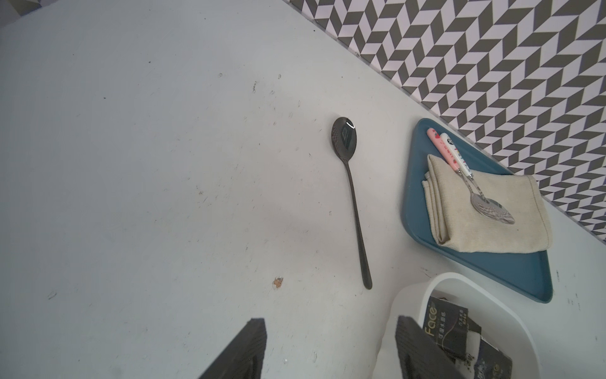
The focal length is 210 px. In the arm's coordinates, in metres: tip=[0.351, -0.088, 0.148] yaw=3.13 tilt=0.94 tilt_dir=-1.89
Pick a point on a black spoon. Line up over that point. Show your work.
Black spoon: at (353, 197)
Spot straight below the gripper: (265, 306)
Gap right in the image ≈ 0.103 m
Gap up in the image ≈ 0.121 m
Image right, in the arm's axes = (cos(yaw), sin(yaw)) = (cos(3.13), sin(3.13)) = (-1.000, 0.012)
Image up, in the arm's axes = (-sin(yaw), cos(yaw)) = (-0.012, -1.000)
Move = gap right * image right + gap up * image up = 0.103 * (-1.000, 0.012) + 0.121 * (-0.012, -1.000) = (-0.104, -0.120) m
Goal = tip + move = (0.351, -0.088) + (-0.104, -0.120) = (0.247, -0.208) m
Distance to move = sqrt((-0.104)^2 + (-0.120)^2) = 0.159 m
Lined up to begin with (within 0.02 m)? 0.159 >= 0.02, so no
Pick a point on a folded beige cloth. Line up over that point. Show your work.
Folded beige cloth: at (511, 229)
Spot straight below the gripper: (265, 306)
Gap right in the image ≈ 0.390 m
Gap up in the image ≈ 0.105 m
Image right, in the arm's axes = (cos(yaw), sin(yaw)) = (cos(3.13), sin(3.13)) = (-1.000, 0.012)
Image up, in the arm's axes = (-sin(yaw), cos(yaw)) = (-0.012, -1.000)
Move = gap right * image right + gap up * image up = 0.390 * (-1.000, 0.012) + 0.105 * (-0.012, -1.000) = (-0.391, -0.100) m
Goal = tip + move = (0.351, -0.088) + (-0.391, -0.100) = (-0.040, -0.188) m
Distance to move = sqrt((-0.391)^2 + (-0.100)^2) = 0.404 m
Lined up to begin with (within 0.02 m)? 0.404 >= 0.02, so no
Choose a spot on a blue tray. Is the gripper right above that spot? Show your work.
Blue tray: at (492, 262)
Spot straight below the gripper: (265, 306)
Gap right in the image ≈ 0.346 m
Gap up in the image ≈ 0.054 m
Image right, in the arm's axes = (cos(yaw), sin(yaw)) = (cos(3.13), sin(3.13)) = (-1.000, 0.012)
Image up, in the arm's axes = (-sin(yaw), cos(yaw)) = (-0.012, -1.000)
Move = gap right * image right + gap up * image up = 0.346 * (-1.000, 0.012) + 0.054 * (-0.012, -1.000) = (-0.347, -0.050) m
Goal = tip + move = (0.351, -0.088) + (-0.347, -0.050) = (0.004, -0.138) m
Distance to move = sqrt((-0.347)^2 + (-0.050)^2) = 0.351 m
Lined up (within 0.02 m)? 0.351 >= 0.02, so no
